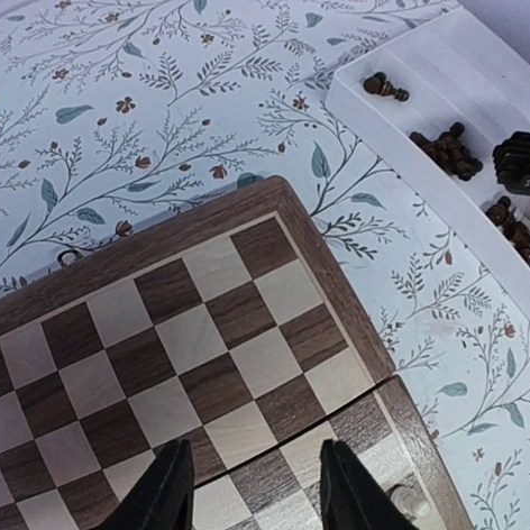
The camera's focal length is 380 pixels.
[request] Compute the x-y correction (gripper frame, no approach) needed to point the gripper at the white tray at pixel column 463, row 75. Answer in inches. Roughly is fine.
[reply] 8 in right, then 5 in up.
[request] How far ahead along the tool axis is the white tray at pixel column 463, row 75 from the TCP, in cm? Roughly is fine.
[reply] 31 cm forward.
